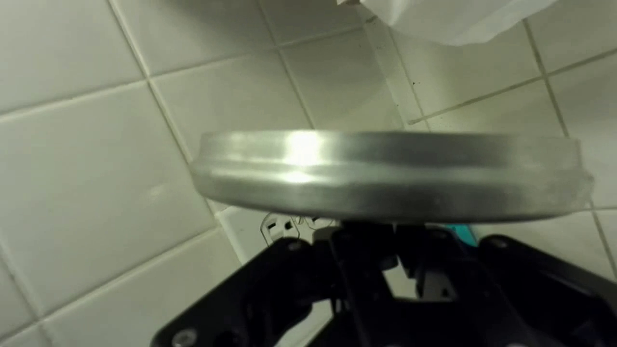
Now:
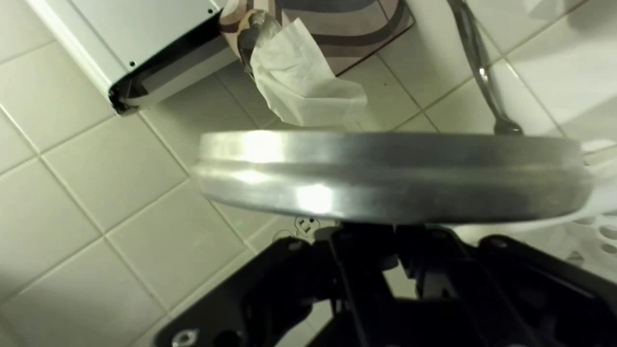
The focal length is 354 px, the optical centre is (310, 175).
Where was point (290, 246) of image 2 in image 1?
on the gripper
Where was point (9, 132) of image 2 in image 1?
out of view
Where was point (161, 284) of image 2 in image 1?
[41, 255]
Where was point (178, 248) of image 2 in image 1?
[94, 197]
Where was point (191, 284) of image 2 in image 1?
[102, 267]
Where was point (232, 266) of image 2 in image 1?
[186, 249]
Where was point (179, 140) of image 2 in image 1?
[144, 14]
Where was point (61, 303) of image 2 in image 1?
out of view
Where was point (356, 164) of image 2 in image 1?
moved
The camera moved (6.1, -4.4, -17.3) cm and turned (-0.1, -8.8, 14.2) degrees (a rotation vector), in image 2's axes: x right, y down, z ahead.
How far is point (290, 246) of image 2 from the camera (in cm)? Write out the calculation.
Same point in image 1: it moves with the camera, so can't triangulate
Depth by eye ≈ 11.9 cm
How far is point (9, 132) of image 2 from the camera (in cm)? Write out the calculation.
Same point in image 1: out of view, so can't triangulate
Depth by eye ≈ 37.7 cm
